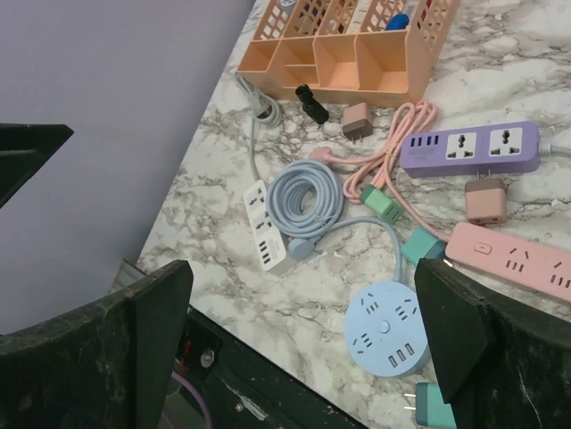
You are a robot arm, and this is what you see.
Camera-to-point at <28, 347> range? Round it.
About 7 cm
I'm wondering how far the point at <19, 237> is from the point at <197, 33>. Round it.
About 55 cm
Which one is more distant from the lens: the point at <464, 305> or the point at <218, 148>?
The point at <218, 148>
